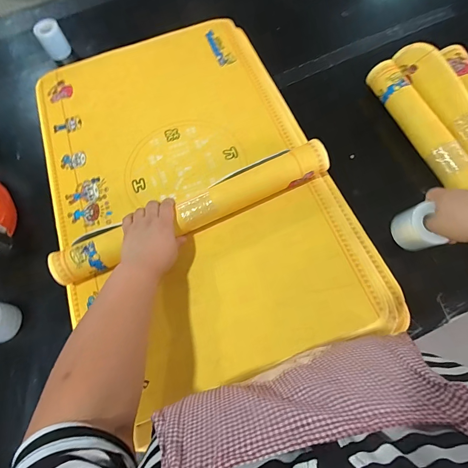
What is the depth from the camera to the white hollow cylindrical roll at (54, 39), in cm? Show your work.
Opposite edges: (41, 20), (63, 60)
Actual size across the view ≈ 11.8 cm
Apparent size = √((63 - 41)² + (60 - 20)²) = 46 px
Focal length ≈ 310 px
Distance from the camera = focal length · actual size / apparent size = 310 · 11.8 / 46 = 79.5 cm
